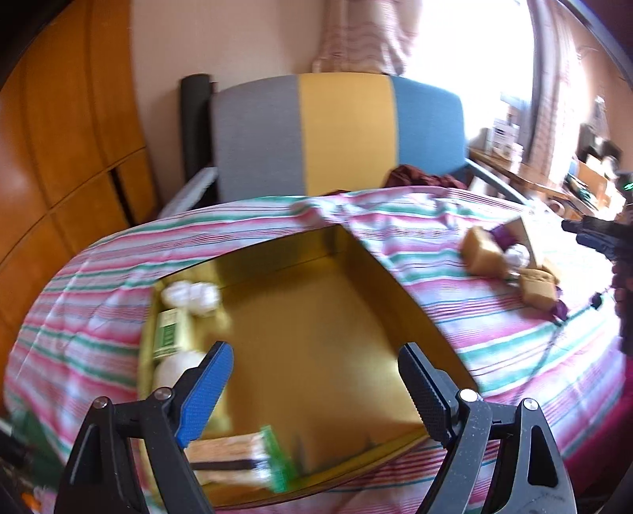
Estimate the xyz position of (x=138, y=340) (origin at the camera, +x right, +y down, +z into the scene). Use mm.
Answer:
(-244, 89, 264)

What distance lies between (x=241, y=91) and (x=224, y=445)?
109.9cm

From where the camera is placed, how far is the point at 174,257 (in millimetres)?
397

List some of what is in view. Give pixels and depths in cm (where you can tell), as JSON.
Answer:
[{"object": "gold tray", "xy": [380, 277], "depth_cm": 27.0}, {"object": "snack packet", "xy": [234, 459], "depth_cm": 14.0}, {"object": "white roll", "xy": [174, 366], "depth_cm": 18.9}, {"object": "green box", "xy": [168, 332], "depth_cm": 23.5}, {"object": "cluttered desk", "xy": [526, 174]}]

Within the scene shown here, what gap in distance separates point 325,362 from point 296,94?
3.163 feet

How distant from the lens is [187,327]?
0.26 m

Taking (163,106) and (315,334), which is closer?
(315,334)

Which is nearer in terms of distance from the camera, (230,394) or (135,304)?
(230,394)

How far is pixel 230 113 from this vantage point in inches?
30.91

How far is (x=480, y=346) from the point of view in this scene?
0.742 feet

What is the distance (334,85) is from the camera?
743 mm

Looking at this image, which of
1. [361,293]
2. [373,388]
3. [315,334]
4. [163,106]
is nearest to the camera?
[373,388]

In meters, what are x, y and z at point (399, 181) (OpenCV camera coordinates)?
(0.258, -0.290, 0.667)

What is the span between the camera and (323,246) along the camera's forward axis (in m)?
0.34

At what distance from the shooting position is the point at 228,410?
200 mm

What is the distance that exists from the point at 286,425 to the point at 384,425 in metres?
0.09

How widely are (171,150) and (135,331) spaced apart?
120.8 cm

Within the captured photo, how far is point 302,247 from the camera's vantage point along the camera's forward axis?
1.095ft
